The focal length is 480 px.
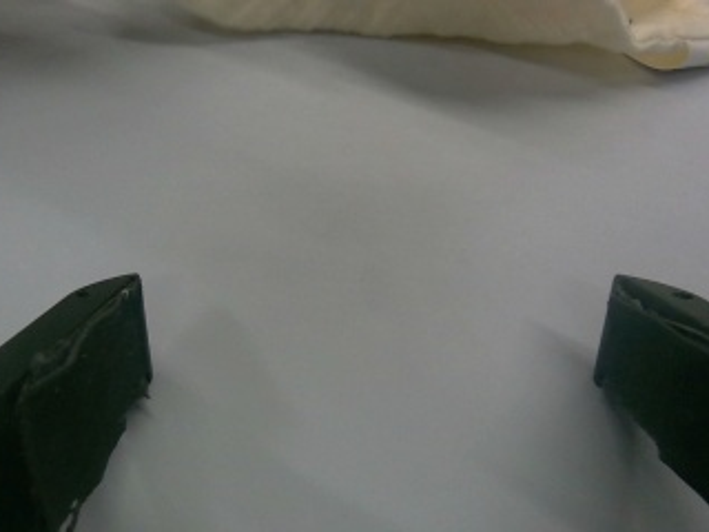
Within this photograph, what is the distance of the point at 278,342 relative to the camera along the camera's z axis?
0.297ft

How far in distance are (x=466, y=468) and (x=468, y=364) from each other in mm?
21

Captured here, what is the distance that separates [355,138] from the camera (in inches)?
5.25

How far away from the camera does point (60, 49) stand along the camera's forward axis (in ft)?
0.546

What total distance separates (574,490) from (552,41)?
0.153 meters

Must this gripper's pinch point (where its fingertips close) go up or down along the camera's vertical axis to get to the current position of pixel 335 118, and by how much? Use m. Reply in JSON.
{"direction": "up", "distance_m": 0.049}

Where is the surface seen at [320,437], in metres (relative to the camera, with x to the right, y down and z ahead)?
(-0.006, 0.029, 0.081)

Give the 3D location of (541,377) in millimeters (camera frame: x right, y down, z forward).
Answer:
(35, 21, 91)

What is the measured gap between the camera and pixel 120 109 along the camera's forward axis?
14.0cm

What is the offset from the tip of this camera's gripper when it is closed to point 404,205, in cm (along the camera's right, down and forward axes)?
(0.9, -2.1, 0.1)

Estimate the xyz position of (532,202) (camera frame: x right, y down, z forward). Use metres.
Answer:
(0.043, -0.015, 0.118)

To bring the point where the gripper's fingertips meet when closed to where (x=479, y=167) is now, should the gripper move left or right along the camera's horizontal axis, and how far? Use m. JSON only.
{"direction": "right", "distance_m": 0.030}

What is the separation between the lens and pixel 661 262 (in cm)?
10.6

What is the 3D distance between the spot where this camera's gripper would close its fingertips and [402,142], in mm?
46

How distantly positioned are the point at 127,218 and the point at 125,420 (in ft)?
0.163

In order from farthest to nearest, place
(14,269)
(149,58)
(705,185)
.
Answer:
(149,58) → (705,185) → (14,269)

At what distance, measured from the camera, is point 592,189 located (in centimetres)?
12.4

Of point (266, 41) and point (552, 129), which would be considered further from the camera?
point (266, 41)

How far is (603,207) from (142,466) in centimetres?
11.3

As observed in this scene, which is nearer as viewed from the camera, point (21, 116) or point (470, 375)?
point (470, 375)

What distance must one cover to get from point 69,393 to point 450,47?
17.2cm

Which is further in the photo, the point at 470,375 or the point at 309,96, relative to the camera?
the point at 309,96

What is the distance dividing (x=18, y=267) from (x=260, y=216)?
52 mm

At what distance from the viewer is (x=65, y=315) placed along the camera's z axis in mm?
69

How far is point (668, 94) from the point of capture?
167 mm

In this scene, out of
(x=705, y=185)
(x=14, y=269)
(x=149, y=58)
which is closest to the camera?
(x=14, y=269)

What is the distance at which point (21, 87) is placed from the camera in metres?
0.151
